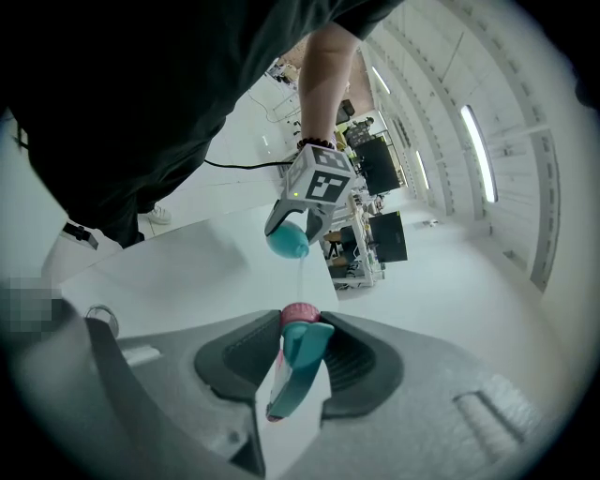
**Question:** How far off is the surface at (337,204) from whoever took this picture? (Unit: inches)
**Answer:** From where the picture was taken, the surface at (337,204) is about 9.1 in away.

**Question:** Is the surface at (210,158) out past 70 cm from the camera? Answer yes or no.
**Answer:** yes

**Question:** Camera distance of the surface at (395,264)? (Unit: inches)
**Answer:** The surface at (395,264) lies at roughly 76.7 in from the camera.

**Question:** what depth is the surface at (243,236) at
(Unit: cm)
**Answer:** The z-distance from the camera to the surface at (243,236) is 35.4 cm.

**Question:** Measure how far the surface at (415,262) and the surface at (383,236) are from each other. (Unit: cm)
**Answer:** The surface at (415,262) and the surface at (383,236) sit about 82.5 cm from each other.

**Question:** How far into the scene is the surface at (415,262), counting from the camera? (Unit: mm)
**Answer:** The distance from the camera to the surface at (415,262) is 1739 mm.

